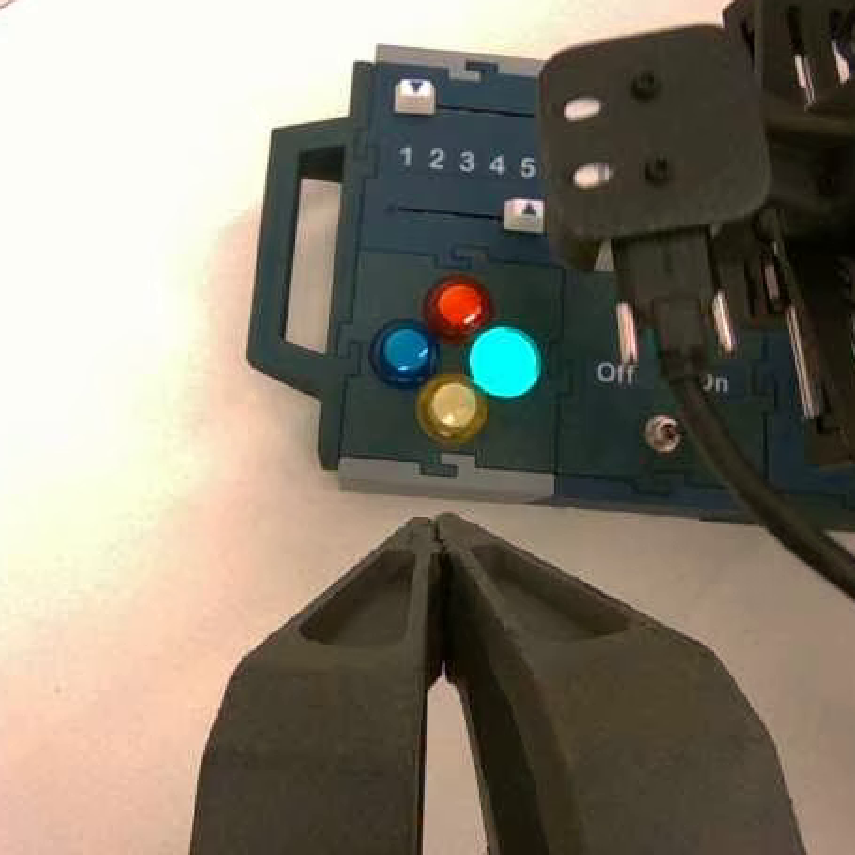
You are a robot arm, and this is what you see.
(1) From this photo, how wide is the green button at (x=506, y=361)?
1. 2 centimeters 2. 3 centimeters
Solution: 2
